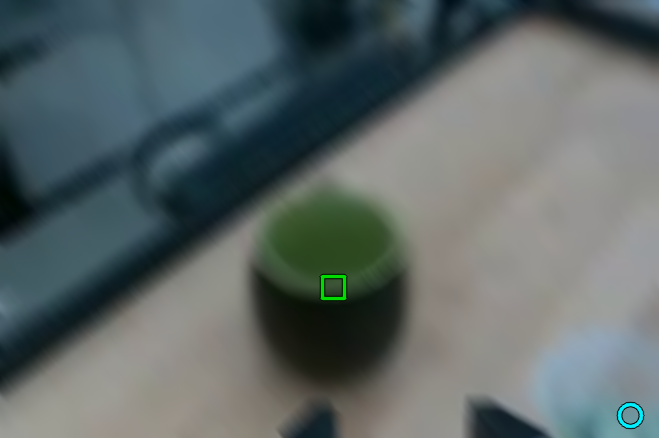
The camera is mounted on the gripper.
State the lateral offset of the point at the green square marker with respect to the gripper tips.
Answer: Roughly 1.5cm to the left for the point at the green square marker.
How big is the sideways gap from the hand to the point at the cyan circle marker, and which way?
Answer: Maybe 17.6cm to the right.
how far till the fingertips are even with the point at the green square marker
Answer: About 23.6cm, forward only.
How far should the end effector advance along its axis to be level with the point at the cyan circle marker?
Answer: Close to 27.2cm.
